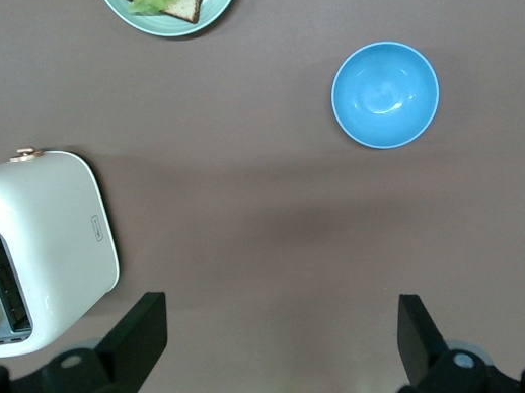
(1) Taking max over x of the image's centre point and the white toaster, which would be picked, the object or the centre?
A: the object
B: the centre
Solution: B
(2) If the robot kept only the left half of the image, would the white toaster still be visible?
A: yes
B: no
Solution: A
